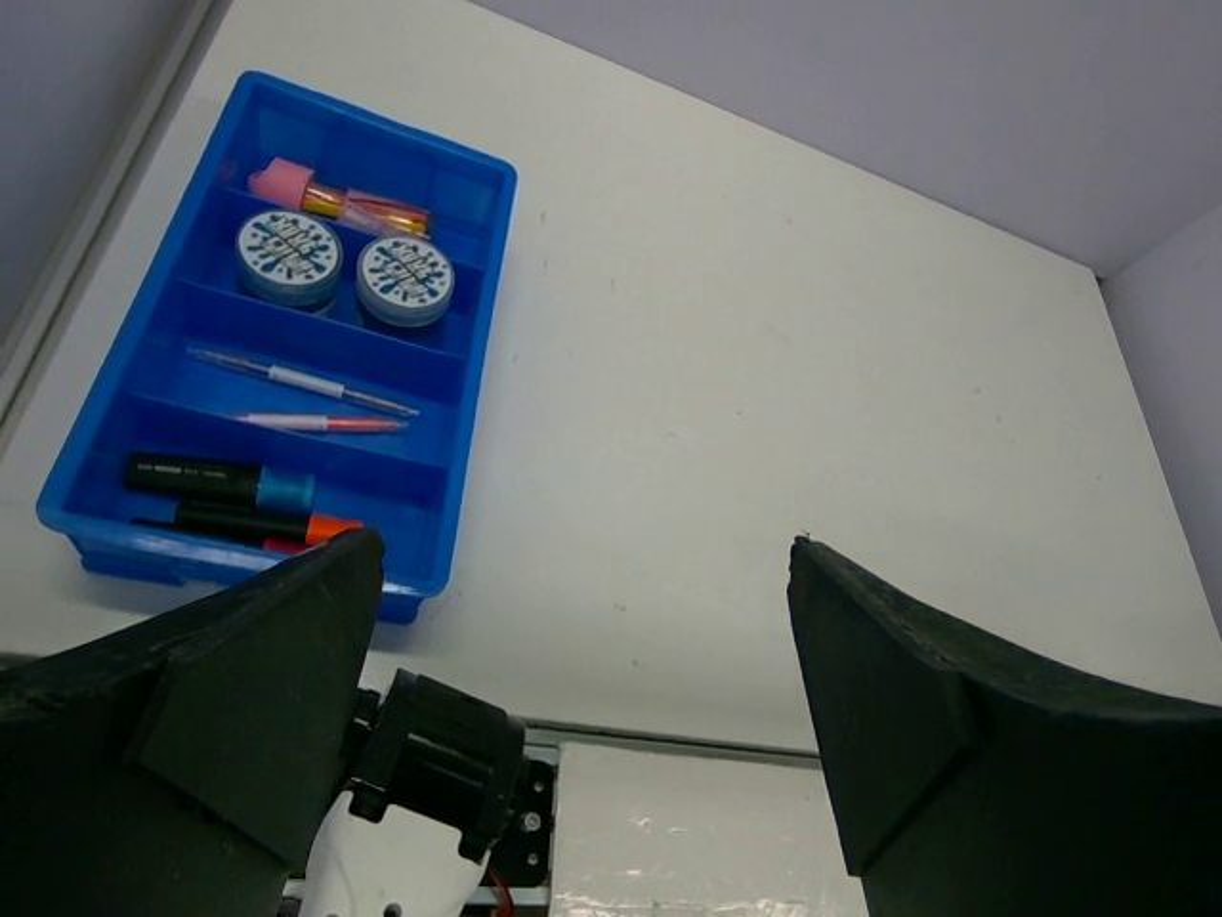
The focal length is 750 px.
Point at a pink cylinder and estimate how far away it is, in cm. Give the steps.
Location: (283, 184)
Opposite edges: (255, 172), (303, 191)
Apparent span = √((303 - 255)² + (191 - 172)²) = 52 px
Actual span ≈ 3.5 cm
Distance from the camera = focal length × actual span / apparent span = 750 × 3.5 / 52 = 50.5 cm
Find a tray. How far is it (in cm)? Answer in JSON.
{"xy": [482, 325], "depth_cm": 49.8}
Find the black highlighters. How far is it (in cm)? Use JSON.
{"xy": [210, 474], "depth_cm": 45.0}
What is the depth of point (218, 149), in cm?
47.5
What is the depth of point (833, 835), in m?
0.53
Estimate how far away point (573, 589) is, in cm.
53.4
